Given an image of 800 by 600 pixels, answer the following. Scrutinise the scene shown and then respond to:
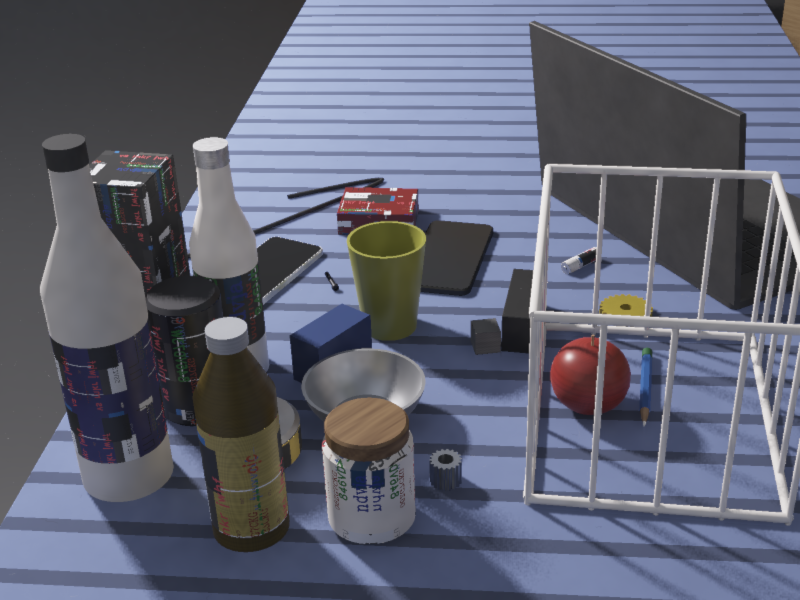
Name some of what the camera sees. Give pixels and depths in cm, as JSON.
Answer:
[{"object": "battery", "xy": [579, 261], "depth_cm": 123.2}, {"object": "cup", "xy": [388, 276], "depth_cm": 108.1}]

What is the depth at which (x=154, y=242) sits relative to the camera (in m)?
1.03

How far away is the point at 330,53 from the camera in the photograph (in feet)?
6.23

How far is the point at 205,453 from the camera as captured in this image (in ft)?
2.76

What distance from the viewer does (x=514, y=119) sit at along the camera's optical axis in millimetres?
1621

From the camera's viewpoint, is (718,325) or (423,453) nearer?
(718,325)

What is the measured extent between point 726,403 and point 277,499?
0.42m

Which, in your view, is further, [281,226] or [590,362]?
[281,226]

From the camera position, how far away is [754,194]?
1360 mm

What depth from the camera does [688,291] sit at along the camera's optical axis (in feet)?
3.92

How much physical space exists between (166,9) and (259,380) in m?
3.76

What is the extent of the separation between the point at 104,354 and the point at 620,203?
63.8cm

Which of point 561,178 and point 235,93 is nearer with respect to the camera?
point 561,178

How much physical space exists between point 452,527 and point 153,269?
1.199 feet

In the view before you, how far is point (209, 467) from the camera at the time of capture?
33.23 inches

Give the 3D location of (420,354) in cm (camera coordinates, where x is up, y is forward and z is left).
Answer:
(-5.3, 110.6, -2.0)

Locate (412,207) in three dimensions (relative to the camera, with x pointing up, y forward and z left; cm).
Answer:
(10.7, 132.1, -1.5)

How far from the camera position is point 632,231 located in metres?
1.27
